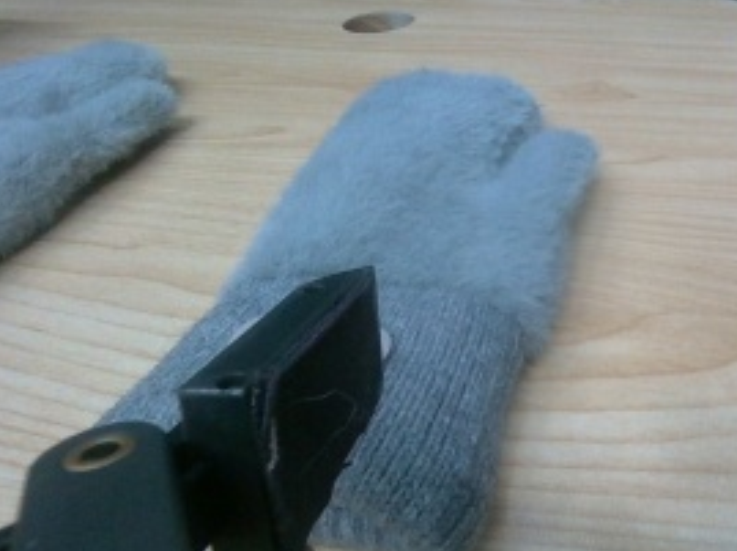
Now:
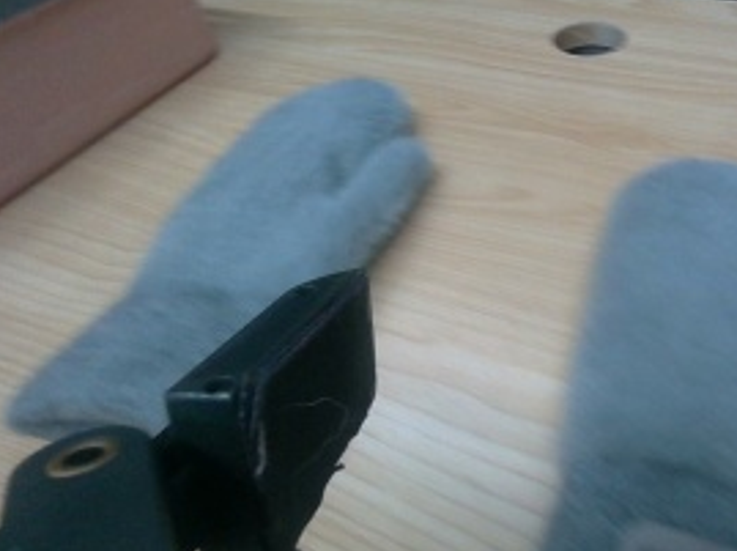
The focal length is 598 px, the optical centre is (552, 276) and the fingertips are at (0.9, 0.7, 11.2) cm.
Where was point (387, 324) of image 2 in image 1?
[92, 238]
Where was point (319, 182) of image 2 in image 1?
[25, 110]
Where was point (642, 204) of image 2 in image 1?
[370, 99]
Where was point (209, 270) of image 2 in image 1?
out of view
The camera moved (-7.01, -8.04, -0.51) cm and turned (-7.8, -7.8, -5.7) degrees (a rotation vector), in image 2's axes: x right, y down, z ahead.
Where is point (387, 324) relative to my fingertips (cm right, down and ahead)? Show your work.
Match in image 1: (92, 238)
Lens distortion: small
Corrected for the turn = (92, 238) rotated by (7.8, 7.8, 5.7) degrees = (211, 123)
Disparity in y = 123 - 324 = -201 px
Pixels from centre = 123 - 276 = -153 px
Depth = (focal length × move down - pixels from centre × move ahead) / disparity = (598 × (-8.04) - (-153) × (-0.51)) / (-201) = (-4807.92 - 78.03) / (-201) = -4885.95 / (-201) = 24.3 cm
Right of the camera = (x - centre x) × depth / focal length = (387 - 552) × 24.3 / 598 = -6.7 cm
Down from the camera = (y - centre y) × depth / focal length = (324 - 276) × 24.3 / 598 = 2.0 cm
From the fingertips = (right, down, depth) - fingertips = (-6.7, 2.0, 24.3) - (0.9, 0.7, 11.2) = (-7.6, 1.3, 13.1) cm
Is that point where the fingertips would close? no
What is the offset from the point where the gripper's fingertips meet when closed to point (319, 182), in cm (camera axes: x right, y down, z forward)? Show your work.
Match in image 1: (25, 110)
Lens distortion: small
Corrected for the turn = (25, 110) rotated by (7.8, 7.8, 5.7) degrees = (154, -6)
Disparity in y = -6 - 182 = -188 px
Pixels from centre = -6 - 276 = -282 px
Depth = (focal length × move down - pixels from centre × move ahead) / disparity = (598 × (-8.04) - (-282) × (-0.51)) / (-188) = (-4807.92 - 143.82) / (-188) = -4951.74 / (-188) = 26.3 cm
Right of the camera = (x - centre x) × depth / focal length = (319 - 552) × 26.3 / 598 = -10.2 cm
Down from the camera = (y - centre y) × depth / focal length = (182 - 276) × 26.3 / 598 = -4.1 cm
From the fingertips = (right, down, depth) - fingertips = (-10.2, -4.1, 26.3) - (0.9, 0.7, 11.2) = (-11.1, -4.8, 15.1) cm
Is that point where the fingertips would close? no
